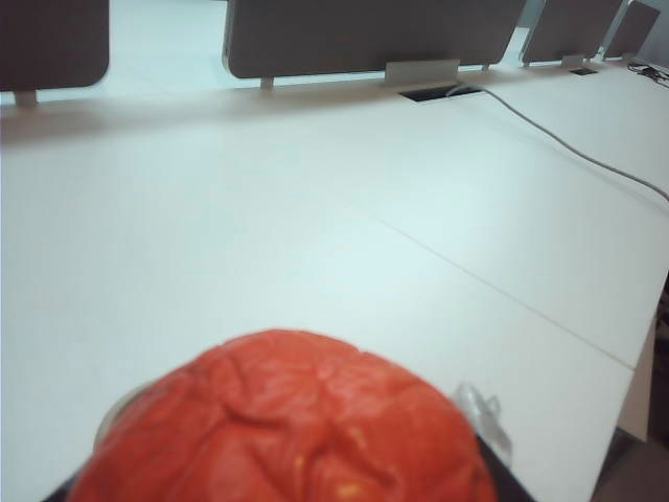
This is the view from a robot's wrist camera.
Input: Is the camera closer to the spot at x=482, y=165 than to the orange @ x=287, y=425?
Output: No
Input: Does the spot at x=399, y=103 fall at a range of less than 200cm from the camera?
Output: Yes
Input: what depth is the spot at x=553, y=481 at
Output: 0.306m
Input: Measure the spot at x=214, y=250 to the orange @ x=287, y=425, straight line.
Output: 0.377m
